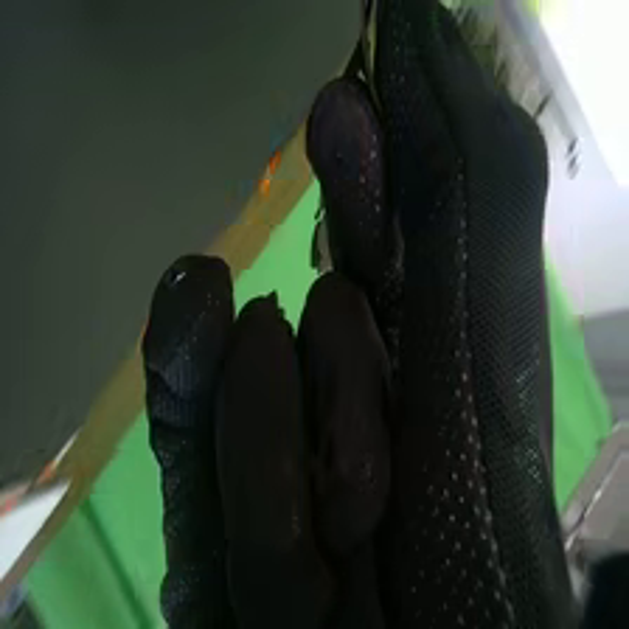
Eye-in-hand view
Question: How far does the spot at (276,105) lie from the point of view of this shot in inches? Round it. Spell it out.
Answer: eleven inches

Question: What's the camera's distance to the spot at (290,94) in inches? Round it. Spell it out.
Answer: eleven inches

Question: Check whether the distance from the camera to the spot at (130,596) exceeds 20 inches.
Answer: yes

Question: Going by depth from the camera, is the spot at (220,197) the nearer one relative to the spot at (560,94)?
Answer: yes

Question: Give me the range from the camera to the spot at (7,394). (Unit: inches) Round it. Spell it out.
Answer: eight inches

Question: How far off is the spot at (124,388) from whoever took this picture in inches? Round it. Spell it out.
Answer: thirteen inches

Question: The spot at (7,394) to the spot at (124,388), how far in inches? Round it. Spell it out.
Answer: five inches

